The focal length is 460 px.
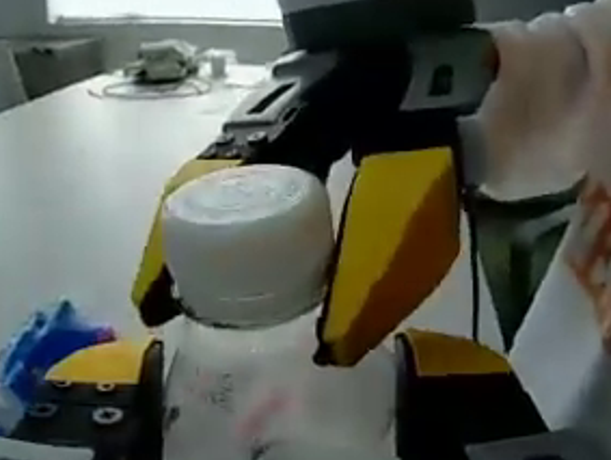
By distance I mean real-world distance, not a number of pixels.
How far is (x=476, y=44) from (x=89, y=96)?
1.366 metres

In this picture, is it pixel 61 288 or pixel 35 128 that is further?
pixel 35 128

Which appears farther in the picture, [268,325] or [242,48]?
[242,48]

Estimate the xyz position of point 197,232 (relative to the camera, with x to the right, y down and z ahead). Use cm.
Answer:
(-2.0, 0.1, 8.2)

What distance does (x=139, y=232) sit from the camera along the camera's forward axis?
606mm

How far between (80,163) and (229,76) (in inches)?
35.69

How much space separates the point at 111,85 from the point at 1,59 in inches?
16.91

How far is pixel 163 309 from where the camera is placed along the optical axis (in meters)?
0.113

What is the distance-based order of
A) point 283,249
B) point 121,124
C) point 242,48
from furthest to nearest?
point 242,48, point 121,124, point 283,249

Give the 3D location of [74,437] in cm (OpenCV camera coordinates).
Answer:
(-4.1, 4.1, 7.1)

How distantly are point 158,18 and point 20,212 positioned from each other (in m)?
1.932

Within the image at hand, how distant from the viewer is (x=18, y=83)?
4.234ft

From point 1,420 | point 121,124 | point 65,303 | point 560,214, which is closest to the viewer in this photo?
point 1,420

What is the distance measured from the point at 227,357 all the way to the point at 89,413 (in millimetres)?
31

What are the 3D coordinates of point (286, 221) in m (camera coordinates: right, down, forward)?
(-0.004, -0.002, 0.085)

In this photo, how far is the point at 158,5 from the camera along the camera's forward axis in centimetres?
215.1

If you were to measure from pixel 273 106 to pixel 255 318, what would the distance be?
0.300 ft

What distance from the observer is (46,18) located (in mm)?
2211

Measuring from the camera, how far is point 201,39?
7.071 ft

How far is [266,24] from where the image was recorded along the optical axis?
2081 millimetres

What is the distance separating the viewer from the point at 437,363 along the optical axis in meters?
0.096

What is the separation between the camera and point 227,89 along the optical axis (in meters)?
1.385

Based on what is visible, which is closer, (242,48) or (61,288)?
(61,288)
